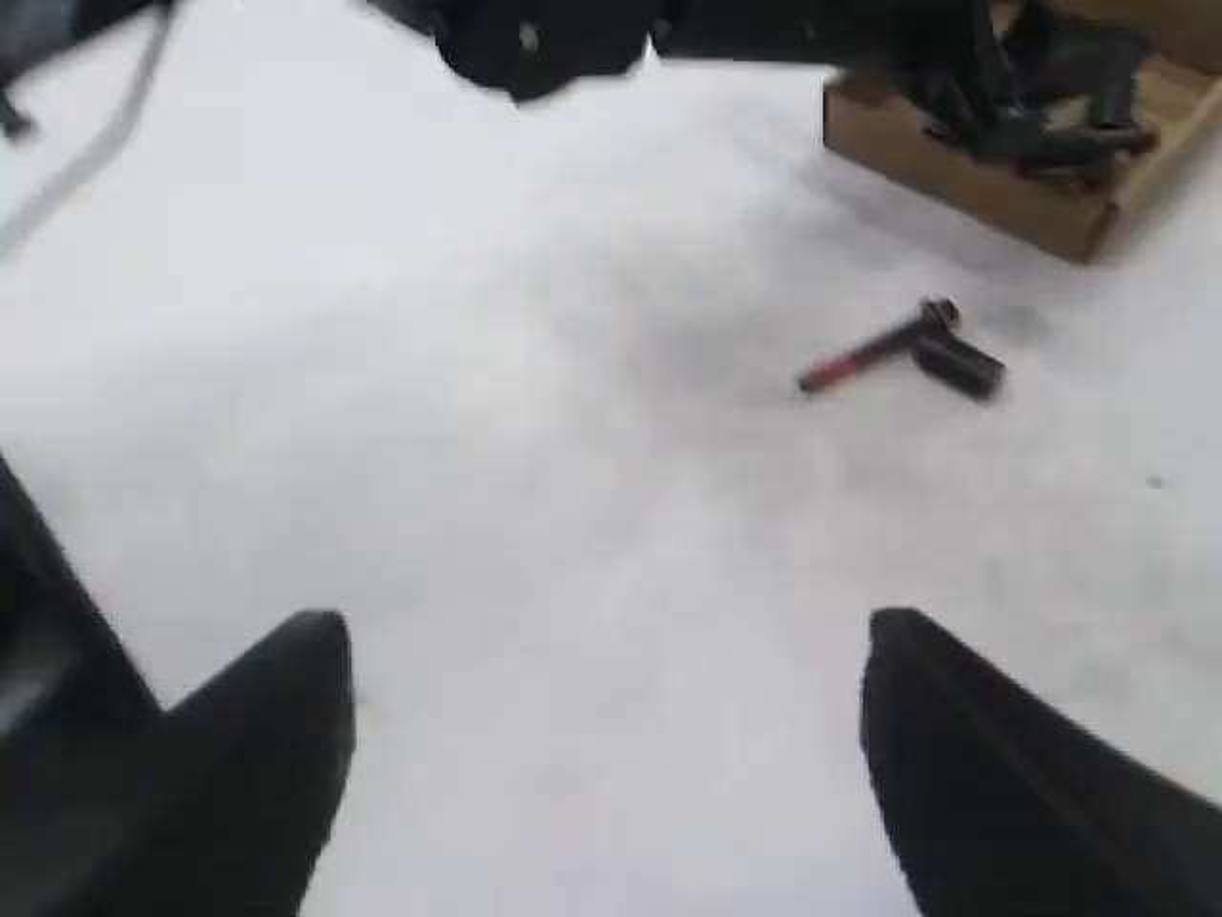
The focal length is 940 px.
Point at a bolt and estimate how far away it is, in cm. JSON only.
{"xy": [940, 316], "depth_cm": 41.7}
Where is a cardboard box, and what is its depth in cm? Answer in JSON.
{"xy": [871, 125], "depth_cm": 46.3}
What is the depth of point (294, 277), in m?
0.488
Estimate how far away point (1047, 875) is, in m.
0.077
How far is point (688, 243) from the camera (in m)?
0.471
